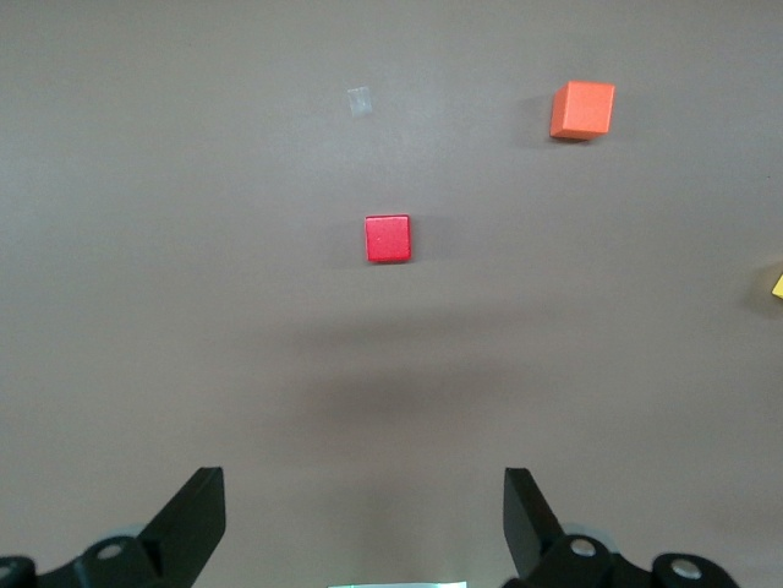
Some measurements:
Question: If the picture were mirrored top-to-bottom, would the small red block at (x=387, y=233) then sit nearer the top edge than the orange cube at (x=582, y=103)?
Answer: yes

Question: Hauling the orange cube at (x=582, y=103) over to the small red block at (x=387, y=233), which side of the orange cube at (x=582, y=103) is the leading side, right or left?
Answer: left

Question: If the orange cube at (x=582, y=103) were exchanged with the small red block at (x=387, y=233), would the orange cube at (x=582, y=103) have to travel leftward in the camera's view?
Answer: yes

